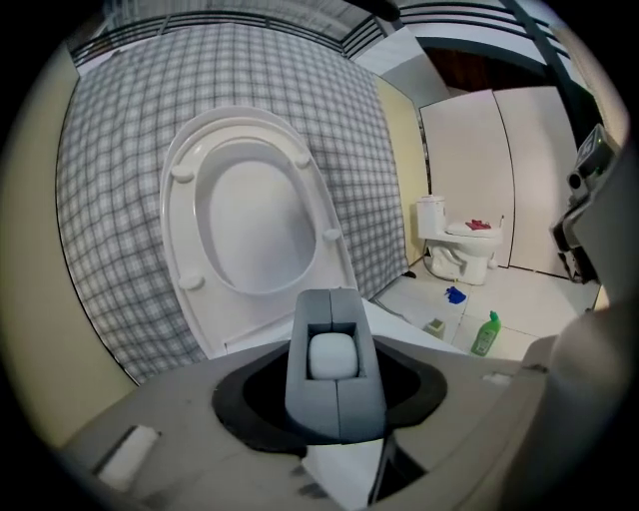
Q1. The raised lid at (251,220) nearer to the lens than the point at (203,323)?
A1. nope

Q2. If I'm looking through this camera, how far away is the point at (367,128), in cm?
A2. 72.2

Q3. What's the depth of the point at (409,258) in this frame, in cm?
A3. 124.7

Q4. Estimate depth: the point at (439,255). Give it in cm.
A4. 108.0

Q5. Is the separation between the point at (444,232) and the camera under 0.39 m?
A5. nope

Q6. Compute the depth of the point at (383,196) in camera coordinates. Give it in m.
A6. 0.885

